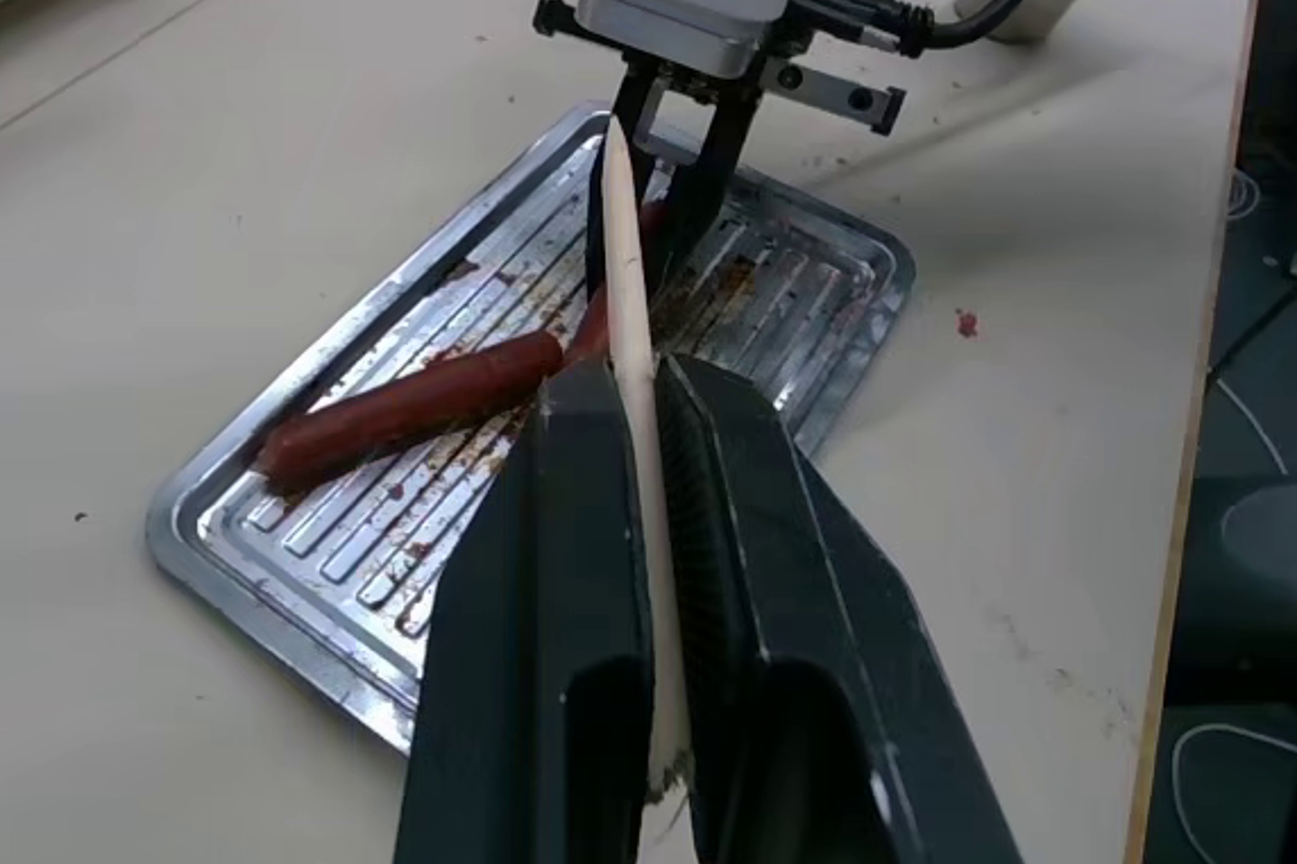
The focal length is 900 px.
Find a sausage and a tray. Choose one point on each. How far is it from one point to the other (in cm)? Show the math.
Sausage: pixel (420, 404), depth ≈ 24.0 cm
Tray: pixel (792, 291), depth ≈ 28.2 cm
Gap across the image ≈ 11.4 cm
Depth gap = 28.2 − 24.0 = 4.2 cm
Total distance = √(gap across the image² + depth gap²) = √(11.4² + 4.2²) = 12.1 cm
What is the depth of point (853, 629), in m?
0.061
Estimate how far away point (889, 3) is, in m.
0.207
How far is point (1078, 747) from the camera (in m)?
0.205
